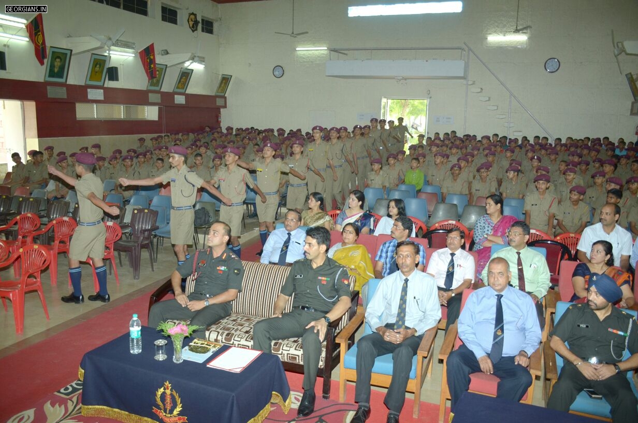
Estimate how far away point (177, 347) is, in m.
3.18
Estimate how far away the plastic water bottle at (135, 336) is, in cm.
333.8
